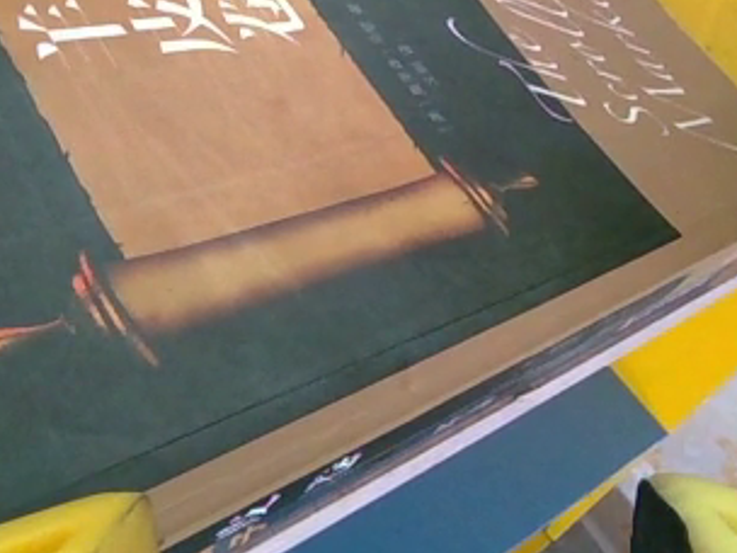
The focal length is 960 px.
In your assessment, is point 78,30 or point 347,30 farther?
point 347,30

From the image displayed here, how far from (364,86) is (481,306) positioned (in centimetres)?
4.4

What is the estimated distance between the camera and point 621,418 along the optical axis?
1.946ft

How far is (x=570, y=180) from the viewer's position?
171mm

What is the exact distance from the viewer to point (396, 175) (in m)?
0.154

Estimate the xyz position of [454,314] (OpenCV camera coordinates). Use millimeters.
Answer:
(13, 5, 144)

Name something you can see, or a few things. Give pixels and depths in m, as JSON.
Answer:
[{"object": "brown book", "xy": [236, 76], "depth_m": 0.151}]

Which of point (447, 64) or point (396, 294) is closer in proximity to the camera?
point (396, 294)

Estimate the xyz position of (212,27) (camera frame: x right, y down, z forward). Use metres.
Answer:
(-0.026, -0.041, 0.154)

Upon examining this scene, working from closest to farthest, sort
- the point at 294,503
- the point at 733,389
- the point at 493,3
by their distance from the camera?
1. the point at 294,503
2. the point at 493,3
3. the point at 733,389

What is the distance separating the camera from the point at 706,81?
206 millimetres

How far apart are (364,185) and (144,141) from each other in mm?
35

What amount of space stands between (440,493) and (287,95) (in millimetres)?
379

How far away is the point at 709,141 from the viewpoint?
0.638 feet

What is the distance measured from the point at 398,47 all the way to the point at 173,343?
0.077 meters

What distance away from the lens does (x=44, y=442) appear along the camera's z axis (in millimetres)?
110

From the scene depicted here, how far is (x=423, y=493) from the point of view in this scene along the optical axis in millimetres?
498

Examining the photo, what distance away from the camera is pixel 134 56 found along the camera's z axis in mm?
144
